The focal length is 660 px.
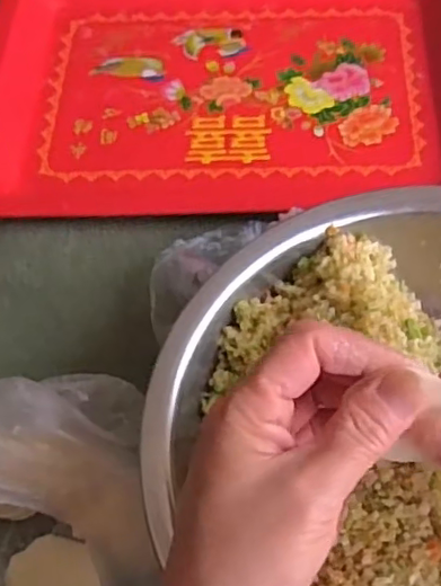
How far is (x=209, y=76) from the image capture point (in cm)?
55.1

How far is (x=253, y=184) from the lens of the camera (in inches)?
18.84

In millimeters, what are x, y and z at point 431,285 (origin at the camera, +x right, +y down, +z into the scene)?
(126, -3, 394)

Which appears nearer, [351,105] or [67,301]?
[67,301]

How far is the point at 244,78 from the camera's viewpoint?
54.5 cm

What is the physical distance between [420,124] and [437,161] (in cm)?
3.8

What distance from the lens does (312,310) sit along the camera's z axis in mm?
333

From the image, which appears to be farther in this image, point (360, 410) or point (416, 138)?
point (416, 138)

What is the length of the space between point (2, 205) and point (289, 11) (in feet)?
0.95

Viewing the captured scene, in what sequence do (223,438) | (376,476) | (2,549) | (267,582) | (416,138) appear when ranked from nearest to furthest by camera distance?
(267,582) → (223,438) → (376,476) → (2,549) → (416,138)

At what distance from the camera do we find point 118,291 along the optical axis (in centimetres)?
44.0

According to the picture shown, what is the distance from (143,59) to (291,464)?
0.44 metres

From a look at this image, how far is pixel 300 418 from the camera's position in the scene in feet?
0.85

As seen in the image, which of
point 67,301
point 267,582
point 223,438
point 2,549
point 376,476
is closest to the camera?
point 267,582

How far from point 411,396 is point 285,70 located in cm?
38.4

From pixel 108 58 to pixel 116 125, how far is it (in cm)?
7.6

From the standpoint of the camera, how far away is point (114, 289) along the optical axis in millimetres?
441

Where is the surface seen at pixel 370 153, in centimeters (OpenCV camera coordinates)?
(10.8, -9.7, 49.1)

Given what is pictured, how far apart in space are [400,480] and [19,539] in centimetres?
21.4

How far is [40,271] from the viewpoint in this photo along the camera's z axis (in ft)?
1.49

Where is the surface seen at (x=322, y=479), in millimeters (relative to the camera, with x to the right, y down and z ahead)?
(33, 61, 208)

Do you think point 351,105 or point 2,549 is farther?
point 351,105

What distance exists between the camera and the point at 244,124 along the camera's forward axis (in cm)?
51.6
